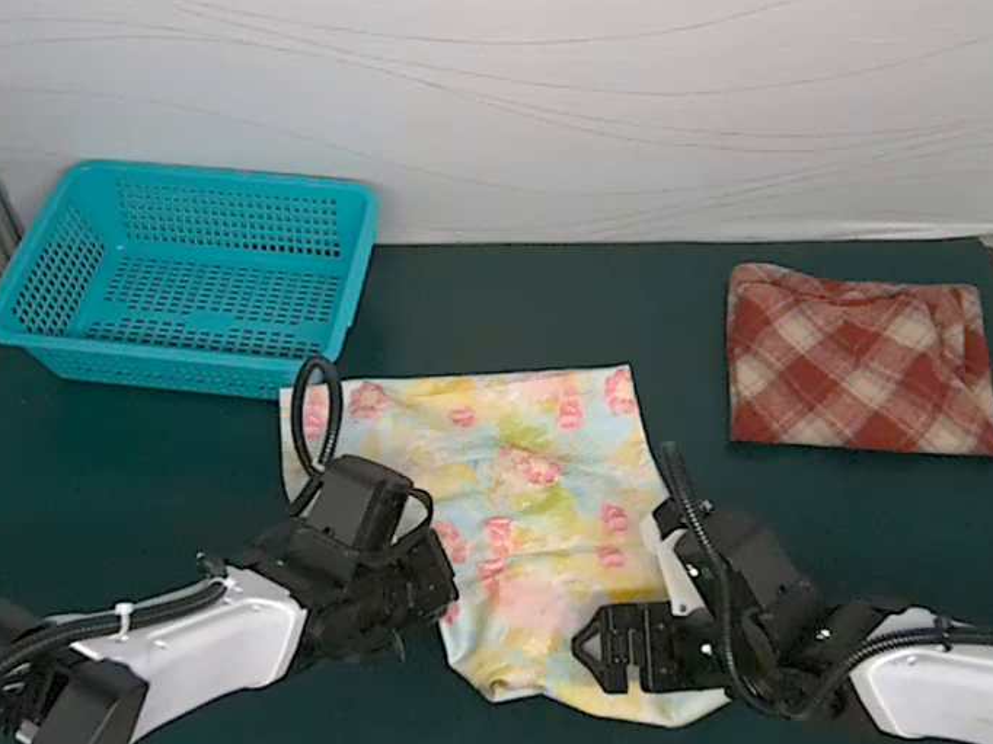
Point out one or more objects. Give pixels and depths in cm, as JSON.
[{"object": "red plaid skirt", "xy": [855, 366], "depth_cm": 109.9}]
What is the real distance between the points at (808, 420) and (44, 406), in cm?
77.2
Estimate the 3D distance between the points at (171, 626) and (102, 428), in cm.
62.9
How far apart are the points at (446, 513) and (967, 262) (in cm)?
71.3
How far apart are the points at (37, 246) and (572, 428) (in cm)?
58.6
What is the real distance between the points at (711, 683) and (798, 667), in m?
0.120
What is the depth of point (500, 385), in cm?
108.6
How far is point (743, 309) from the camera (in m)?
1.134
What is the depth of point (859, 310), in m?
1.134
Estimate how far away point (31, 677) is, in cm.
50.2
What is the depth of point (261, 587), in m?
0.647
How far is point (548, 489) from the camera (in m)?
1.001
